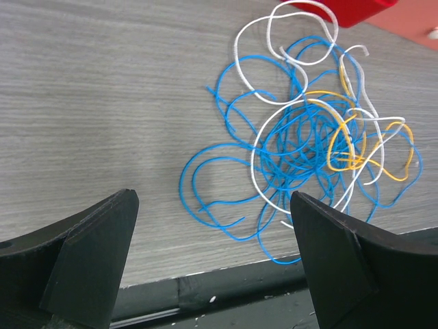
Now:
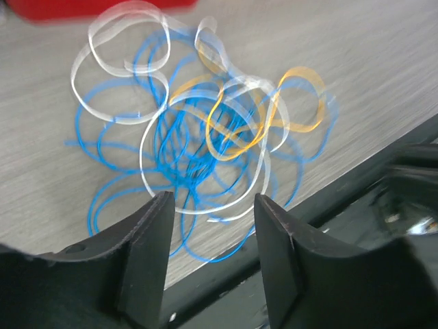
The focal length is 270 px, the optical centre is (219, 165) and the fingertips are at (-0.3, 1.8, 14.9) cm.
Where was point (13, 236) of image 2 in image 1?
[126, 153]
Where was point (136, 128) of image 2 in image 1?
[265, 106]
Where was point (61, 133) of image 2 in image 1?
[205, 79]
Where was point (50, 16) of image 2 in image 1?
out of view
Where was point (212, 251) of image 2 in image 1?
[276, 251]
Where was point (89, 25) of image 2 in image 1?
out of view
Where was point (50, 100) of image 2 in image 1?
[210, 45]
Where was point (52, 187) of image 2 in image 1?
[177, 124]
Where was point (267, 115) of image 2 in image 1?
[372, 151]
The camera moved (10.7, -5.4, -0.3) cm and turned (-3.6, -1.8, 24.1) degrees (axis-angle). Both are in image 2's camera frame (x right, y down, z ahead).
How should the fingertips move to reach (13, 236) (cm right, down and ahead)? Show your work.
Match in image 1: (126, 153)
Lens distortion: small
Corrected for the turn = (126, 153) rotated by (3.6, 1.8, -24.1) degrees = (135, 174)
Disparity in x = 135 − 13 = 122 px
Pixels from centre = 135 − 219 = -84 px
Depth = (focal length × move right − pixels from centre × move ahead) / disparity = (270 × 10.7 − (-84) × (-0.3)) / 122 = (2889 − 25.2) / 122 = 2863.8 / 122 = 23.5 cm
Right of the camera ≈ -18.3 cm
Down from the camera ≈ 6.2 cm
From the fingertips = (right, down, depth) − fingertips = (-18.3, 6.2, 23.5) − (-0.3, 1.8, 14.9) = (-18.0, 4.4, 8.6) cm
Is that point where the fingertips would close? no
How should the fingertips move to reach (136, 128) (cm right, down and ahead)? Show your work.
Match in image 1: (265, 106)
Lens distortion: small
Corrected for the turn = (265, 106) rotated by (3.6, 1.8, -24.1) degrees = (242, 72)
Disparity in x = 242 − 136 = 106 px
Pixels from centre = 242 − 219 = 23 px
Depth = (focal length × move right − pixels from centre × move ahead) / disparity = (270 × 10.7 − 23 × (-0.3)) / 106 = (2889 − (-6.9)) / 106 = 2895.9 / 106 = 27.3 cm
Right of the camera = (x − centre x) × depth / focal length = (136 − 219) × 27.3 / 270 = -8.4 cm
Down from the camera = (y − centre y) × depth / focal length = (128 − 165) × 27.3 / 270 = -3.7 cm
From the fingertips = (right, down, depth) − fingertips = (-8.4, -3.7, 27.3) − (-0.3, 1.8, 14.9) = (-8.1, -5.5, 12.4) cm
Is that point where the fingertips would close? no
